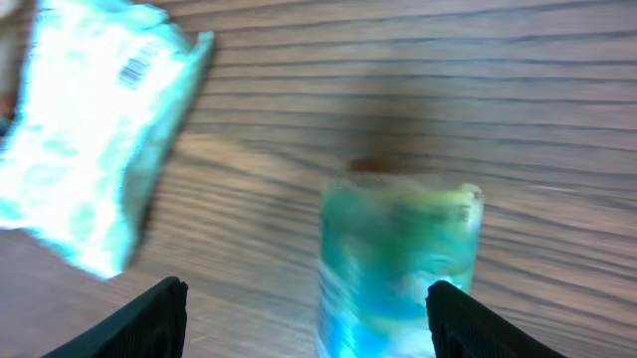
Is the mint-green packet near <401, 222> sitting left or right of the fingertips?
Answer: Right, that's it.
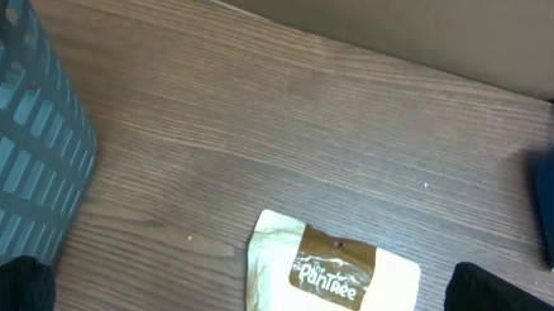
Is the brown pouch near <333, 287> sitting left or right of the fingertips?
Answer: Right, that's it.
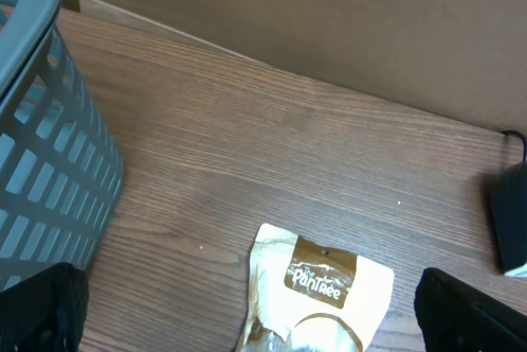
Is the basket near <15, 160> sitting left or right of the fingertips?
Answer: Left, that's it.
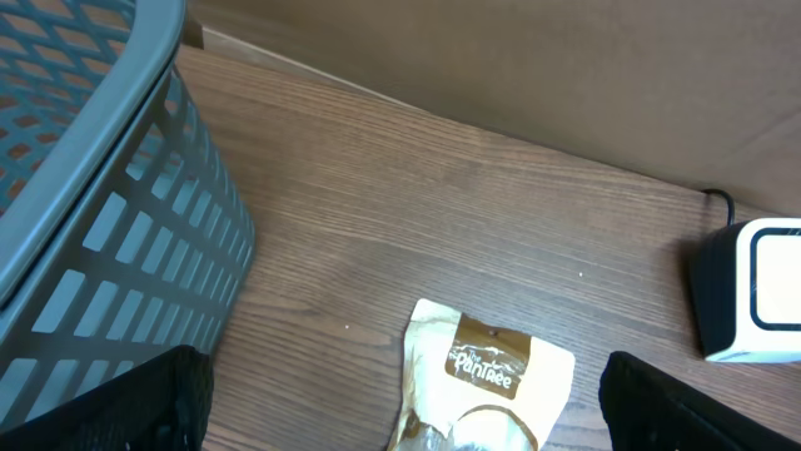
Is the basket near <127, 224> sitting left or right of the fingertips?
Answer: Left, that's it.
